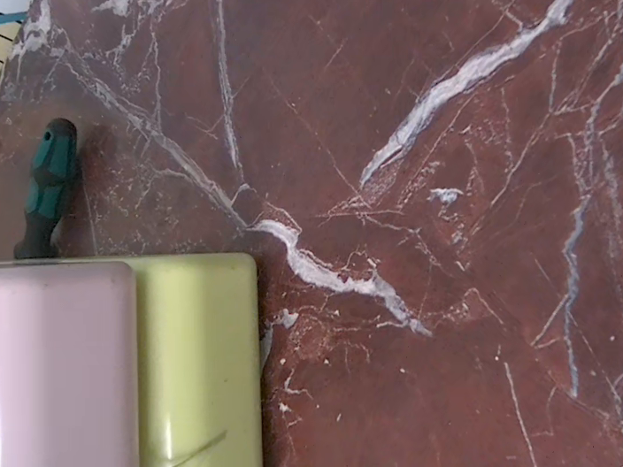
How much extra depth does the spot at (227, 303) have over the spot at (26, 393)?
About 0.081 meters.
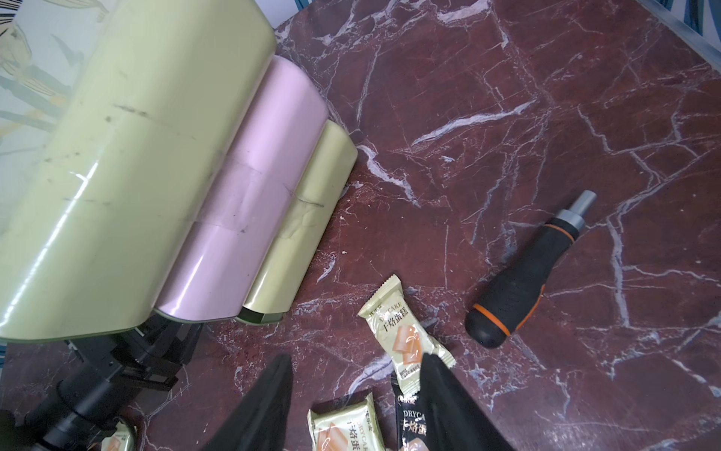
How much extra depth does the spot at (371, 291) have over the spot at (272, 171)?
About 0.081 meters.
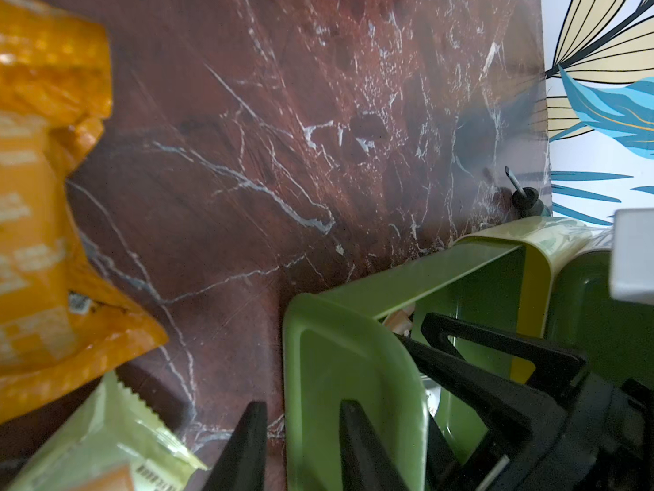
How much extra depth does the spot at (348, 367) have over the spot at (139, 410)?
About 0.022 meters.
